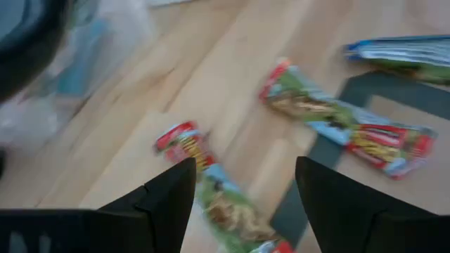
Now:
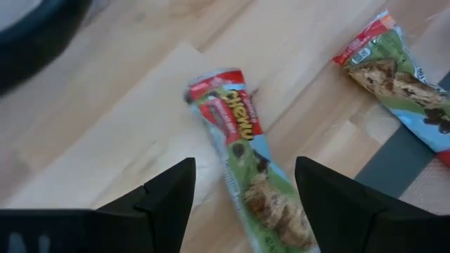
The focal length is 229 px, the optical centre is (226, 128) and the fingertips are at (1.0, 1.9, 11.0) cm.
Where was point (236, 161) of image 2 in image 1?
[198, 187]
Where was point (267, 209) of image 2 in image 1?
[226, 217]
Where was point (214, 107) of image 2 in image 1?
[177, 150]
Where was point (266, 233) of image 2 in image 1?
[228, 235]
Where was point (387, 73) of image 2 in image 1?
[291, 98]
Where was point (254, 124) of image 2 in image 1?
[207, 156]
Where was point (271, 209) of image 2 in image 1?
[230, 217]
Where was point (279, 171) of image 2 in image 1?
[233, 187]
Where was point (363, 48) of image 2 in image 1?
[276, 85]
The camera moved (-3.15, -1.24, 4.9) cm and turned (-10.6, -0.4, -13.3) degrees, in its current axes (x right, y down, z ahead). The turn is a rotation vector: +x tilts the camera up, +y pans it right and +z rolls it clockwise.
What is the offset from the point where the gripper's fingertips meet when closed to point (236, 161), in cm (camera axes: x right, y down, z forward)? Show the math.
In image 1: (198, 187)
Lens distortion: small
Without the rotation = (198, 187) rotated by (10.6, 0.4, 13.3) degrees = (193, 136)
Parallax in x = 193 - 236 = -43 px
Pixels from centre = 193 - 226 = -33 px
Depth = (focal length · move right - pixels from centre · move ahead) / parallax = (229 · (-3.15) - (-33) · 4.9) / (-43) = (-721.35 - (-161.7)) / (-43) = -559.65 / (-43) = 13.0 cm
Right of the camera = (x - centre x) · depth / focal length = (236 - 226) · 13.0 / 229 = 0.6 cm
Down from the camera = (y - centre y) · depth / focal length = (161 - 128) · 13.0 / 229 = 1.9 cm
Offset = (right, down, depth) - fingertips = (0.6, 1.9, 13.0) - (1.0, 1.9, 11.0) = (-0.4, 0.0, 2.0) cm
Is that point where the fingertips would close? no
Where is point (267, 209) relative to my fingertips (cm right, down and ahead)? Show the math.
In image 1: (226, 217)
Lens distortion: small
Without the rotation = (226, 217) rotated by (10.6, 0.4, 13.3) degrees = (213, 169)
Parallax in x = 213 - 267 = -54 px
Pixels from centre = 213 - 226 = -13 px
Depth = (focal length · move right - pixels from centre · move ahead) / parallax = (229 · (-3.15) - (-13) · 4.9) / (-54) = (-721.35 - (-63.7)) / (-54) = -657.65 / (-54) = 12.2 cm
Right of the camera = (x - centre x) · depth / focal length = (267 - 226) · 12.2 / 229 = 2.2 cm
Down from the camera = (y - centre y) · depth / focal length = (209 - 128) · 12.2 / 229 = 4.3 cm
Offset = (right, down, depth) - fingertips = (2.2, 4.3, 12.2) - (1.0, 1.9, 11.0) = (1.2, 2.4, 1.2) cm
Is that point where the fingertips would close? no
